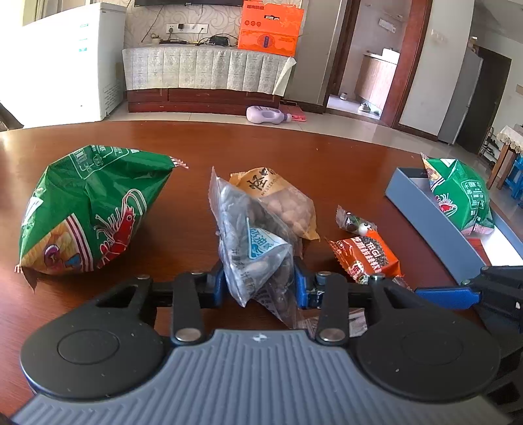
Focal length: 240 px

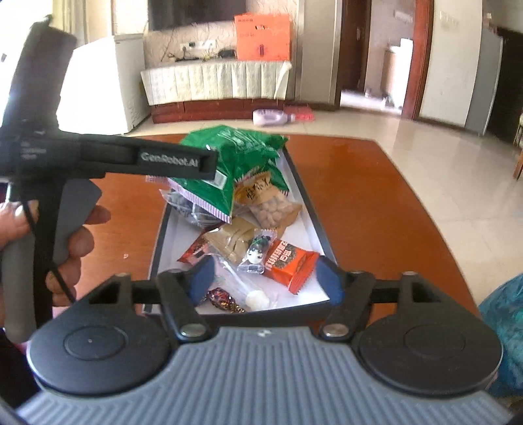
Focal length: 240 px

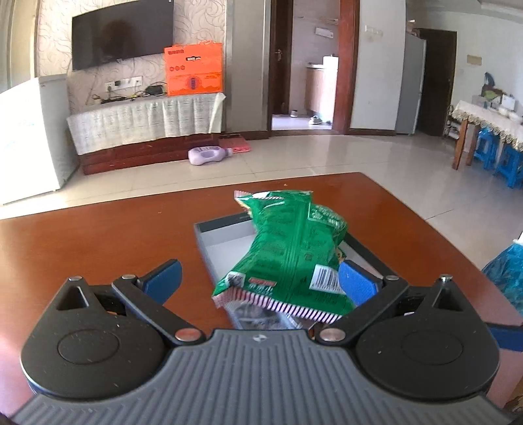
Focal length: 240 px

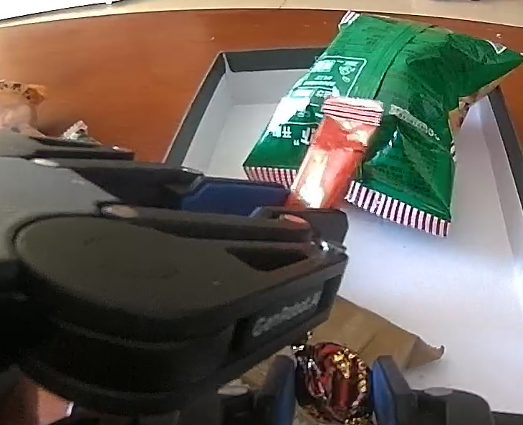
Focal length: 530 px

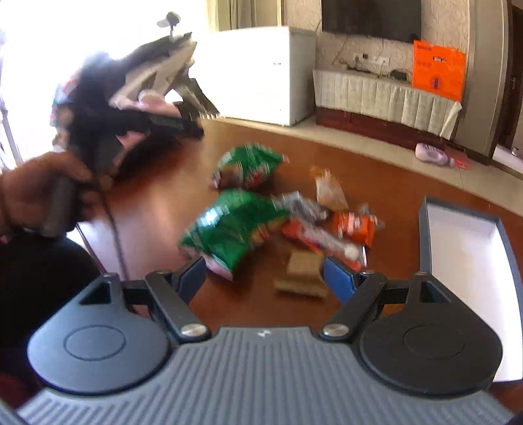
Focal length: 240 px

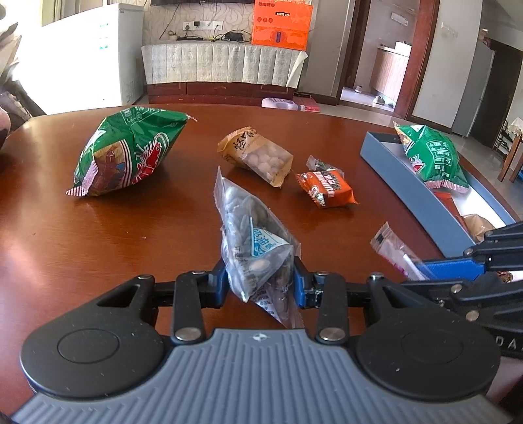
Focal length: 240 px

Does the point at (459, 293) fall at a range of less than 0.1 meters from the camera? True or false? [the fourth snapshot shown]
False
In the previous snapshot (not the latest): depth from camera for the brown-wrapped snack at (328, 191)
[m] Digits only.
0.38
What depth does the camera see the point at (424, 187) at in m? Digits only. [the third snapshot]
1.55
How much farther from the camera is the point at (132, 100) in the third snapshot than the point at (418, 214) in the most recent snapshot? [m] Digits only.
1.30
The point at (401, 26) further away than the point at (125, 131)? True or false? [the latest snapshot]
True
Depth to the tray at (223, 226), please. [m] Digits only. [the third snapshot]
0.31
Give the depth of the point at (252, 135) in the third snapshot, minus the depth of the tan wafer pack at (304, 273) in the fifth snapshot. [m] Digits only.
1.98
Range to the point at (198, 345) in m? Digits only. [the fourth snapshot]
0.09
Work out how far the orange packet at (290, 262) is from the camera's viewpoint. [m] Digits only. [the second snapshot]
0.23
